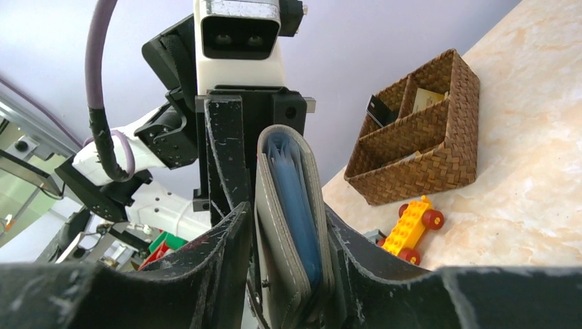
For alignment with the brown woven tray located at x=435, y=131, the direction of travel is right.
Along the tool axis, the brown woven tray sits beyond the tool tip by 0.28 meters.
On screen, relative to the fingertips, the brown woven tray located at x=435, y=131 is higher.
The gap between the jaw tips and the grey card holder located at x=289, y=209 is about 0.04 meters.
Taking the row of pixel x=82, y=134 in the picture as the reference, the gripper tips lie below it.
